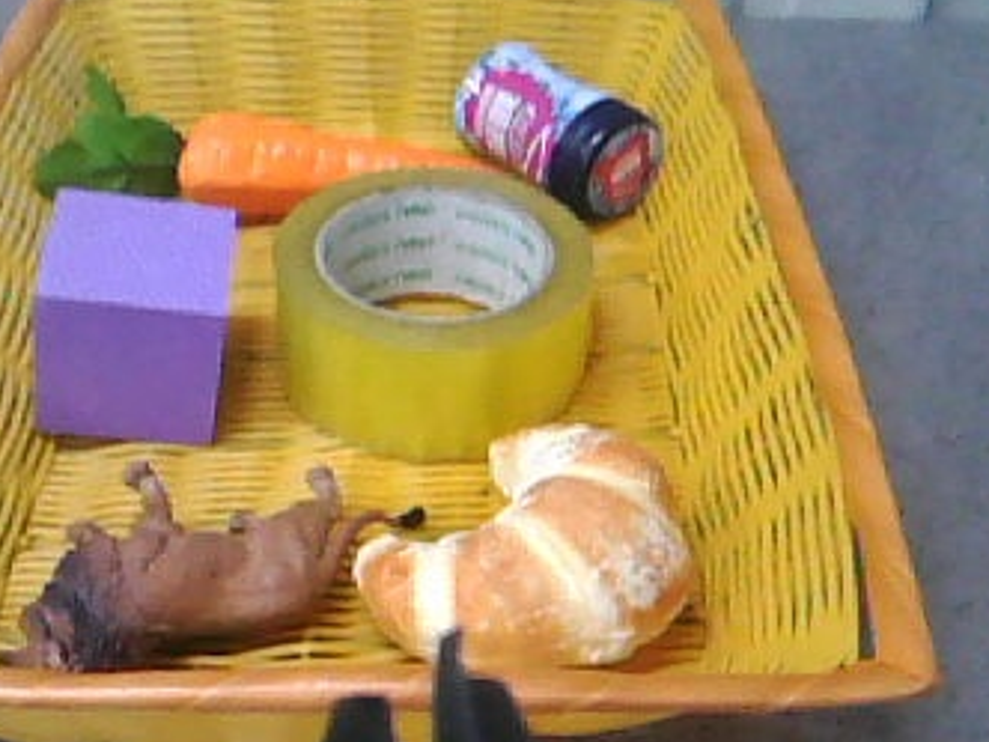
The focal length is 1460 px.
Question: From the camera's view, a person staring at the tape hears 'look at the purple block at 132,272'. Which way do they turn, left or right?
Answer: left

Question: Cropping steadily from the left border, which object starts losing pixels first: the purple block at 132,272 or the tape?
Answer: the purple block

